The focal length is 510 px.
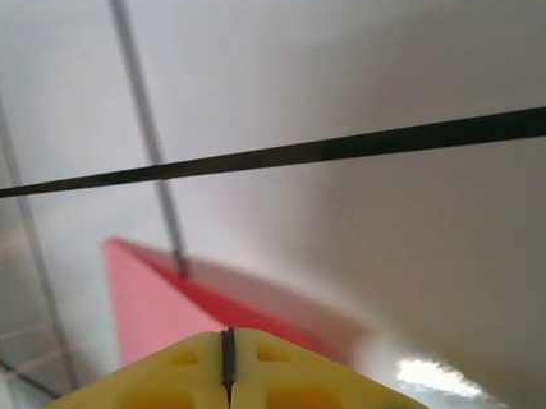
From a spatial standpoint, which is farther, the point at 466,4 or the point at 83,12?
the point at 83,12

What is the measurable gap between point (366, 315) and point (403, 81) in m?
0.045

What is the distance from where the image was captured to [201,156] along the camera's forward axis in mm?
118

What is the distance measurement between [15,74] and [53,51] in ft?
0.105

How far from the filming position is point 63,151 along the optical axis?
16.3cm

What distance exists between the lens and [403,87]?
82mm

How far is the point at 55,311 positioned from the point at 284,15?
0.168m

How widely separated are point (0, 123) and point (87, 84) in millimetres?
75

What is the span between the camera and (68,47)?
0.467 ft

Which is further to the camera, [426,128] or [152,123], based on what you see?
[152,123]

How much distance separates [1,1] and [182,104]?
0.321 ft

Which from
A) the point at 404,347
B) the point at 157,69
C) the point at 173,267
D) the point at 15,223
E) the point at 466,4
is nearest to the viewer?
the point at 466,4

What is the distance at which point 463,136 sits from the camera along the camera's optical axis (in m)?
0.078

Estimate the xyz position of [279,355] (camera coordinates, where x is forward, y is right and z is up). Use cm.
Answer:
(8.1, 0.1, -2.4)

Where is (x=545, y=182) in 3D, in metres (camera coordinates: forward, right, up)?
(0.073, 0.037, 0.003)

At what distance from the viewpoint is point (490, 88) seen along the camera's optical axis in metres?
0.074

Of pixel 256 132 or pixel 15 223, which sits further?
pixel 15 223

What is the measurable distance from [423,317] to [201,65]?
67 mm

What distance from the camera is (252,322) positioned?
12.0 cm

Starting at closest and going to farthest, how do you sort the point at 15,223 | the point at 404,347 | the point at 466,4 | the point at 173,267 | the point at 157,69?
the point at 466,4, the point at 404,347, the point at 157,69, the point at 173,267, the point at 15,223

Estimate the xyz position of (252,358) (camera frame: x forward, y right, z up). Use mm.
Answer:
(80, -3, -24)

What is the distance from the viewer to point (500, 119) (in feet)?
0.243

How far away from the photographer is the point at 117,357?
178 mm
